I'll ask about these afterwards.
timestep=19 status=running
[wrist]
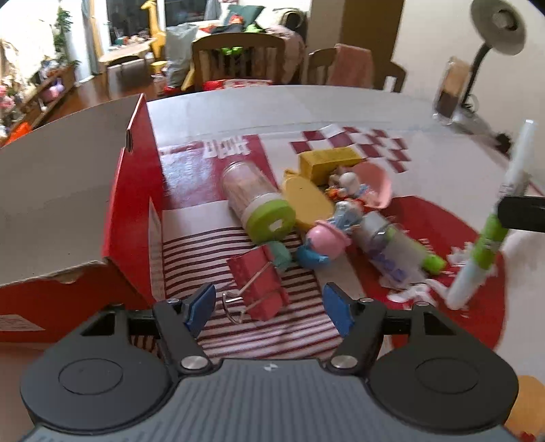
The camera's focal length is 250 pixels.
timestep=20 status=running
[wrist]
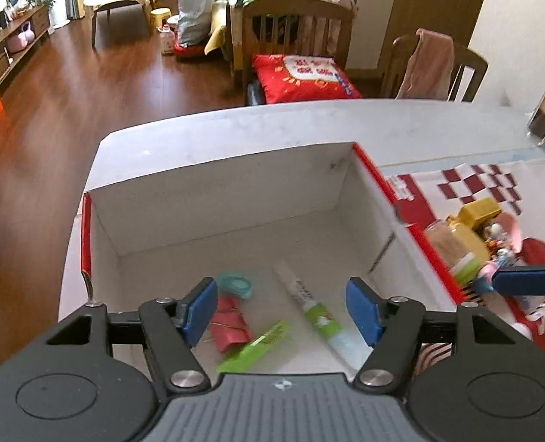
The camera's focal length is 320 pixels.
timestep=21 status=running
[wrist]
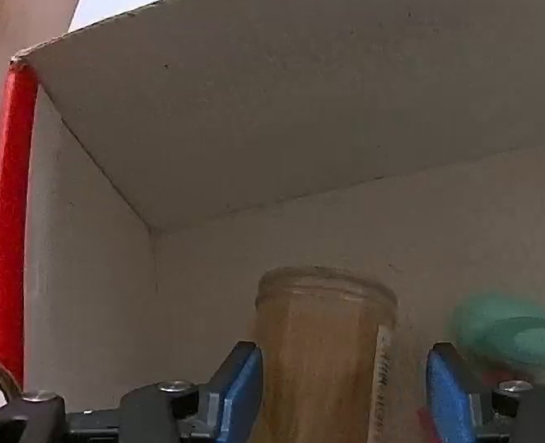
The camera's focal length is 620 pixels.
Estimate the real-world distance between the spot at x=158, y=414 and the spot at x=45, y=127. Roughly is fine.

approx. 10 cm

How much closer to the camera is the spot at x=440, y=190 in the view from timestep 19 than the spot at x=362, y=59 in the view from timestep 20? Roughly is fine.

177 cm

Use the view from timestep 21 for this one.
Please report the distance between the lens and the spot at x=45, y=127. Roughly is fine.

approx. 16 cm

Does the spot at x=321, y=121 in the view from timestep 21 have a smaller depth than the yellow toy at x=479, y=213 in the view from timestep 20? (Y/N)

Y

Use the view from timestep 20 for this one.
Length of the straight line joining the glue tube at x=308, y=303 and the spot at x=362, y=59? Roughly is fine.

approx. 226 cm

